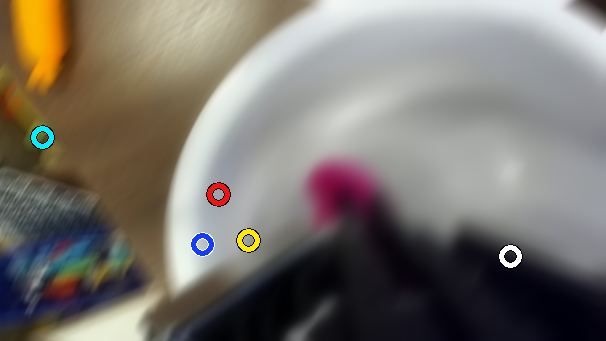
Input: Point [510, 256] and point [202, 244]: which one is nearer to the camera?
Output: point [510, 256]
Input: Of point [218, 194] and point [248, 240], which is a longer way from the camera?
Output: point [248, 240]
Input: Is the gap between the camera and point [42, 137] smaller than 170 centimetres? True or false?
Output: true
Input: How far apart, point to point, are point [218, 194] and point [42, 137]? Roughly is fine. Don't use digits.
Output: seventy-two centimetres
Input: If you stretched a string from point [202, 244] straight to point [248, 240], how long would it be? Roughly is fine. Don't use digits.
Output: three centimetres
